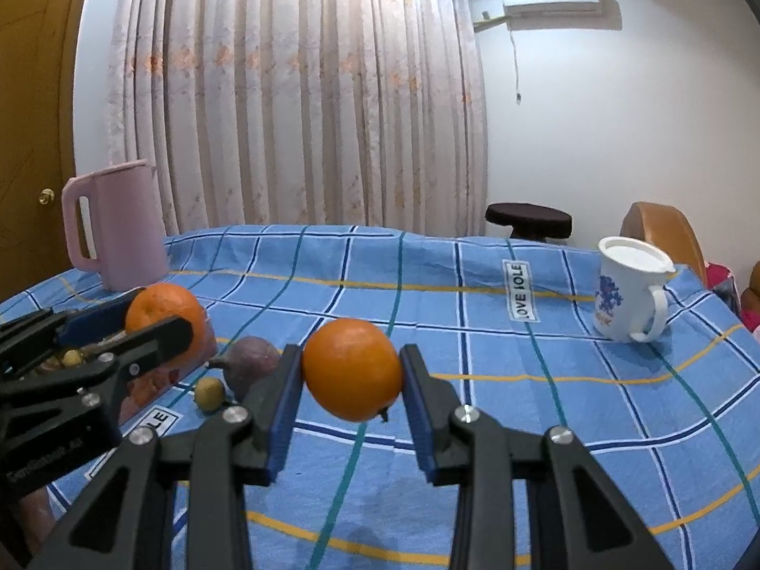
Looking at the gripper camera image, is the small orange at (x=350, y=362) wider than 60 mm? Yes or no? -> No
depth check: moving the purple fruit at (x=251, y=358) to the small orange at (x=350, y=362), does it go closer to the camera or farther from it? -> Closer
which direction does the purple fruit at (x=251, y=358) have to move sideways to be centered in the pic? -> Right
